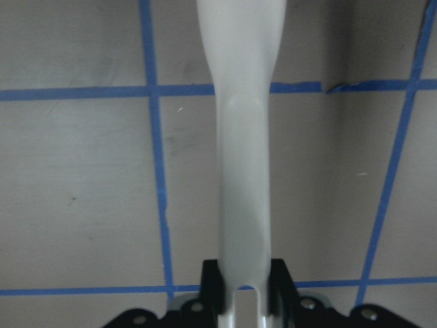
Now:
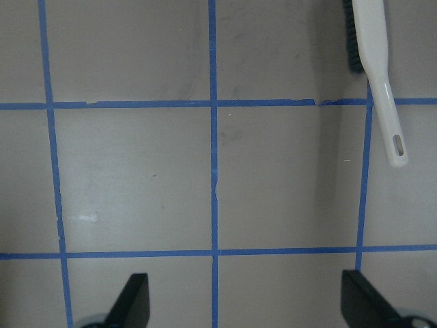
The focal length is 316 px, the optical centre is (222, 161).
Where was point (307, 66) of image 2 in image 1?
[312, 26]
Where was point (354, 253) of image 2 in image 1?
[356, 287]
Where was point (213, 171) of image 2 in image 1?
[160, 191]
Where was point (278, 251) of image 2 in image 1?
hidden
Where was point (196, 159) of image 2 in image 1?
[134, 175]
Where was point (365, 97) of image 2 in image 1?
[406, 77]
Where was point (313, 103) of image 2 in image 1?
[318, 88]
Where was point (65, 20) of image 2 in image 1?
out of view
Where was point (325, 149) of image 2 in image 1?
[331, 159]
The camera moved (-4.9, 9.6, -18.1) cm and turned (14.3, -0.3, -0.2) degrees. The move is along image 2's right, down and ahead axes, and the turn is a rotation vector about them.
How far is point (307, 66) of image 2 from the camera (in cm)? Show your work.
Match in image 1: (312, 26)
Lens distortion: small
Corrected for the turn = (312, 26) rotated by (-14.3, 0.3, 0.2) degrees = (308, 112)
Shift in y = 112 - 66 = 46 px
Pixels from centre = 112 - 161 = -49 px
Depth = (focal length * move down - pixels from centre * move ahead) / shift = (316 * 9.6 - (-49) * (-18.1)) / 46 = (3033.6 - 886.9) / 46 = 2146.7 / 46 = 46.7 cm
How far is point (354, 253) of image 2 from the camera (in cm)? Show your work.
Match in image 1: (356, 287)
Lens distortion: small
Corrected for the turn = (356, 287) rotated by (-14.3, 0.3, 0.2) degrees = (377, 392)
Shift in y = 392 - 253 = 139 px
Pixels from centre = 392 - 161 = 231 px
Depth = (focal length * move down - pixels from centre * move ahead) / shift = (316 * 9.6 - 231 * (-18.1)) / 139 = (3033.6 - (-4181.1)) / 139 = 7214.7 / 139 = 51.9 cm
